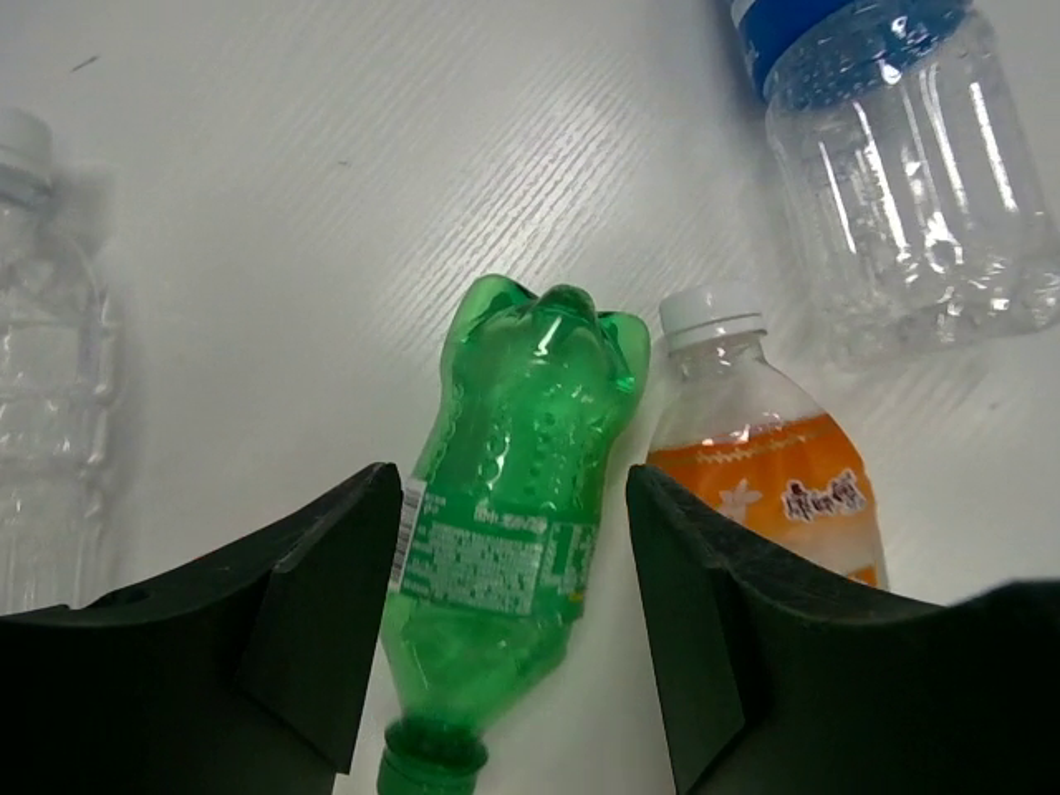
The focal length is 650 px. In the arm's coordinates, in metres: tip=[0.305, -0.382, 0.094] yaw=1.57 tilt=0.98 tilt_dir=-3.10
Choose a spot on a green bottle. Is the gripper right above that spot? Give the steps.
Green bottle: pixel (530, 390)
Spot straight below the gripper: (514, 476)
Offset right in the picture ≈ 0.004 m
Offset up in the picture ≈ 0.022 m
Picture right, in the arm's axes = (cos(yaw), sin(yaw)) = (cos(1.57), sin(1.57)) = (0.001, 1.000)
Picture up, in the arm's axes = (-sin(yaw), cos(yaw)) = (-1.000, 0.001)
Move = offset right · picture right + offset up · picture up = 0.004 · (0.001, 1.000) + 0.022 · (-1.000, 0.001) = (-0.022, 0.004) m
New position = tip + move = (0.305, -0.382) + (-0.022, 0.004) = (0.283, -0.378) m
Length of the move = √((-0.022)² + 0.004²) = 0.022 m
Lined up (within 0.02 m)? 0.022 ≥ 0.02, so no
